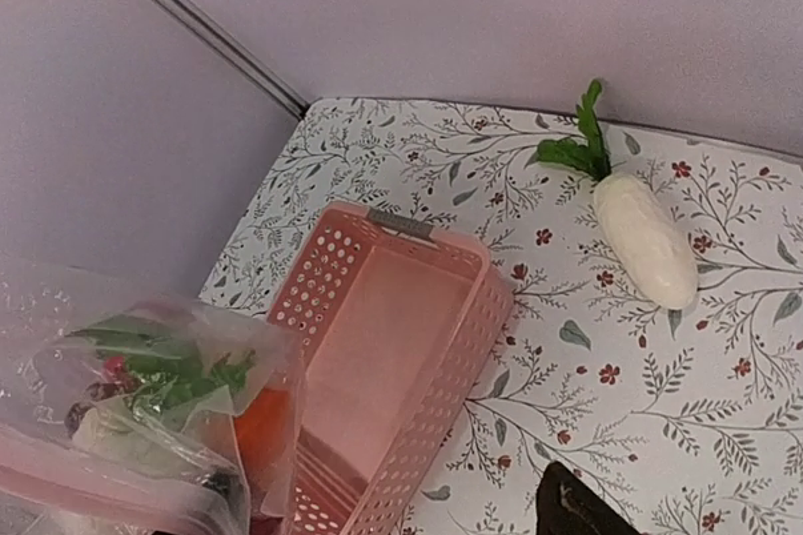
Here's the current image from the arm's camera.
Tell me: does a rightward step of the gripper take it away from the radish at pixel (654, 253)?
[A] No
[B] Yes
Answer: A
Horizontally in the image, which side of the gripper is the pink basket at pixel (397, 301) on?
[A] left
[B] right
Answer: B
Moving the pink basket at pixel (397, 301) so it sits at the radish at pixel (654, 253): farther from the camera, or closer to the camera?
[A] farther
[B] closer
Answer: B
